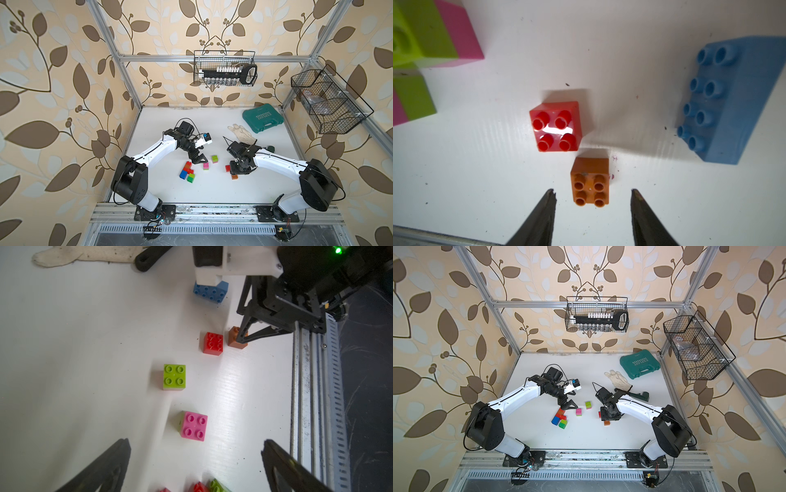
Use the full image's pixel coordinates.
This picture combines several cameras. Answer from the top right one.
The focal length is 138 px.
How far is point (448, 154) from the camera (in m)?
0.137
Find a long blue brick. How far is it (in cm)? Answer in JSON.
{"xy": [730, 99], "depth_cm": 7.2}
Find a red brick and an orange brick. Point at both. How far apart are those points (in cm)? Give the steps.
Red brick: at (556, 125), depth ≈ 9.4 cm
Orange brick: at (589, 181), depth ≈ 11.0 cm
Offset across the image ≈ 4.7 cm
Depth offset = 11.0 - 9.4 = 1.6 cm
Distance = √(offset across the image² + depth offset²) = √(4.7² + 1.6²) = 5.0 cm
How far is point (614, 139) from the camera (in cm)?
12.0
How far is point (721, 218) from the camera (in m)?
0.140
